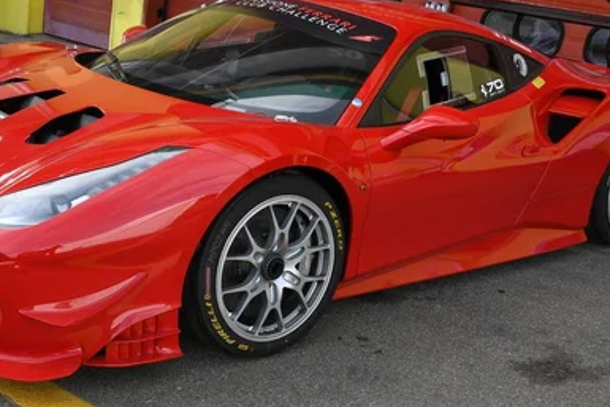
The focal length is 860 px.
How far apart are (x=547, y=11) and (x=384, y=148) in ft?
10.8

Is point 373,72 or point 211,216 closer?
point 211,216

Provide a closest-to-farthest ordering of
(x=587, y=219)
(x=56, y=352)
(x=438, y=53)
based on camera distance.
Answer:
1. (x=56, y=352)
2. (x=438, y=53)
3. (x=587, y=219)

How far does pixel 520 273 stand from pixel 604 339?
647 mm

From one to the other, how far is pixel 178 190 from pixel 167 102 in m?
0.60

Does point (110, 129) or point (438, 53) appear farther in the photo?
point (438, 53)

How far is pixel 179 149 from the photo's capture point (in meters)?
2.51

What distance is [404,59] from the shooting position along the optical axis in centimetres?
325

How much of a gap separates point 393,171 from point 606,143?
1.52 metres

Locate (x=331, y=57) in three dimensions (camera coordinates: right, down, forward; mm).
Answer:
(99, -541, 3210)

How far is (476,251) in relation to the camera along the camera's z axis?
363 cm

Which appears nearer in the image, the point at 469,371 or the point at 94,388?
the point at 94,388

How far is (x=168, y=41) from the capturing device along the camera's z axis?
3.53 meters

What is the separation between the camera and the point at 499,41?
382 cm

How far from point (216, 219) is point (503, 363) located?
3.87 feet

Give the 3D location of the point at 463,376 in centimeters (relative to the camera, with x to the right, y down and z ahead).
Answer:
(52, 57, 287)

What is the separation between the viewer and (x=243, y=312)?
274 cm

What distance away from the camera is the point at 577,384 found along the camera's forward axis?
2.93 meters

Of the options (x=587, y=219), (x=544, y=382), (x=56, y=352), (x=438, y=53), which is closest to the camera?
(x=56, y=352)

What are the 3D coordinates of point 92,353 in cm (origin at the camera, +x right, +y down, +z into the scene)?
(-58, 41, 233)

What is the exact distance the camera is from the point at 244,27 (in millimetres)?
3498

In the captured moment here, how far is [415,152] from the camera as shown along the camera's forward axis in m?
3.11

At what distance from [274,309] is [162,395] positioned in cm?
49
